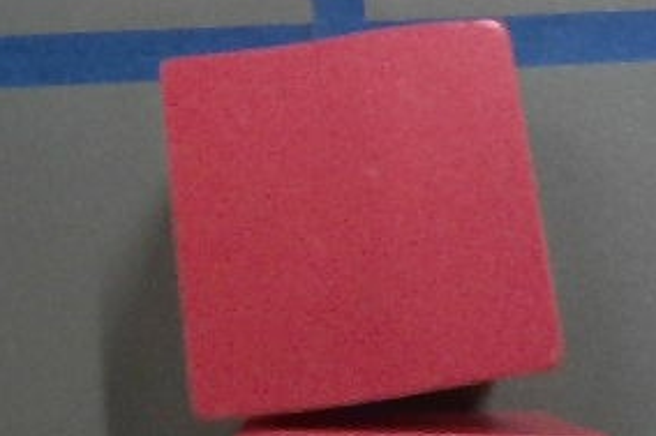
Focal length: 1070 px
The width of the block located at (359, 211) is 2.0 inches.
Seen from the camera, the block located at (359, 211) lies at a depth of 5.8 inches.
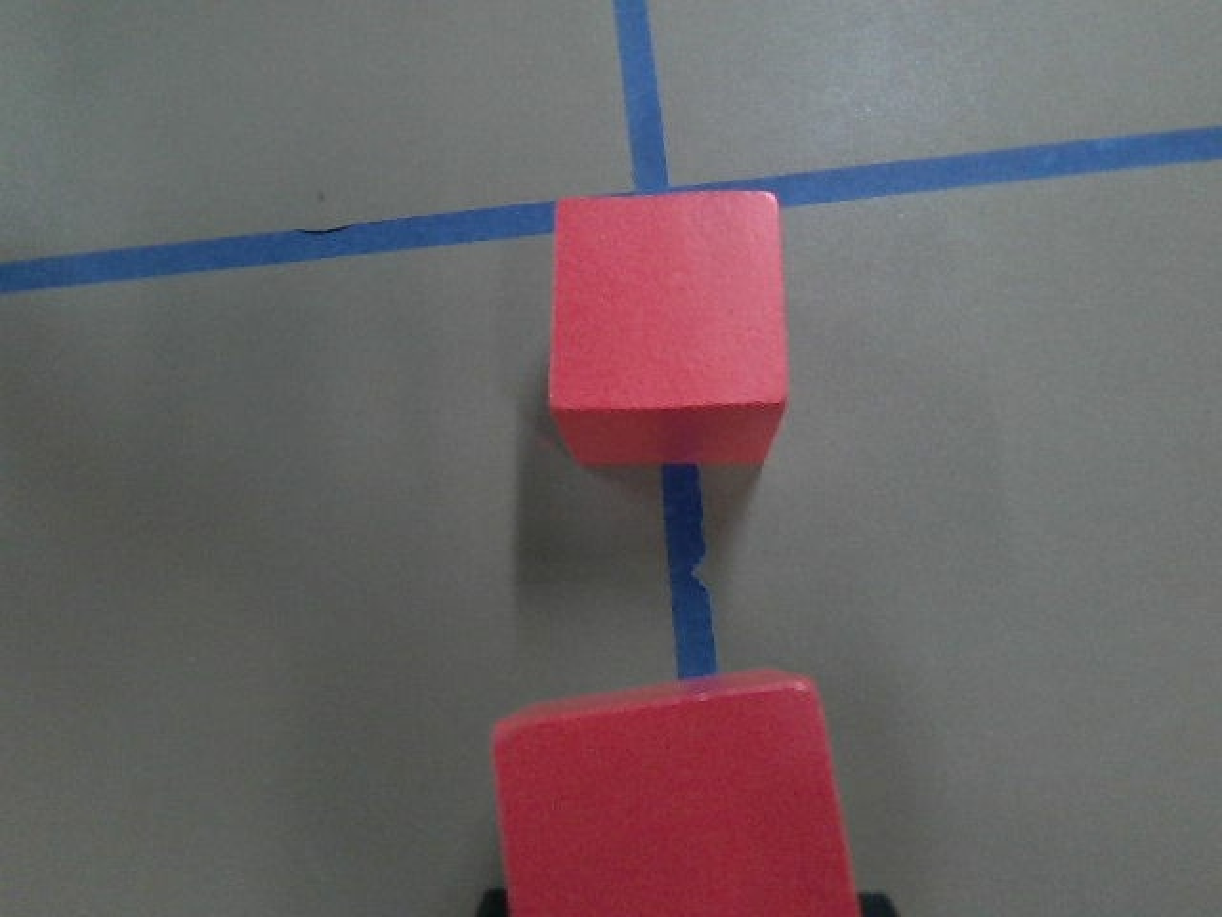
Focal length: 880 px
Seen from the camera, the block located at (669, 373) lies at a depth of 7.3 inches.
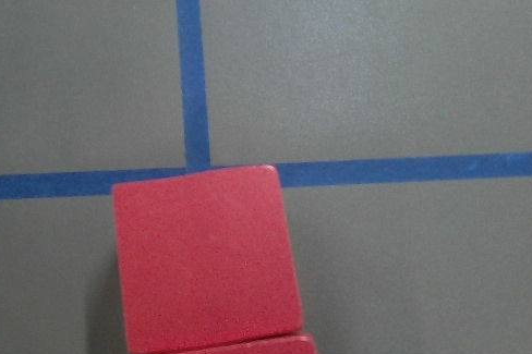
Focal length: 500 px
Seen from the camera, the block located at (207, 268) lies at a depth of 5.7 inches.
